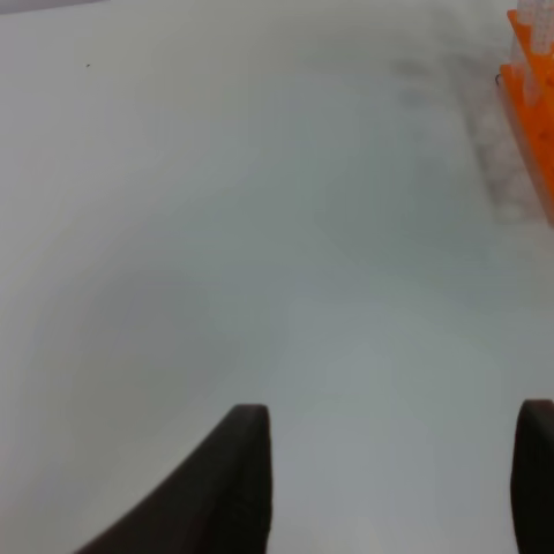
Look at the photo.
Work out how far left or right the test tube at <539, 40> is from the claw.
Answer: 10.2 centimetres right
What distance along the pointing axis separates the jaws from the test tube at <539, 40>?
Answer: about 36.6 centimetres
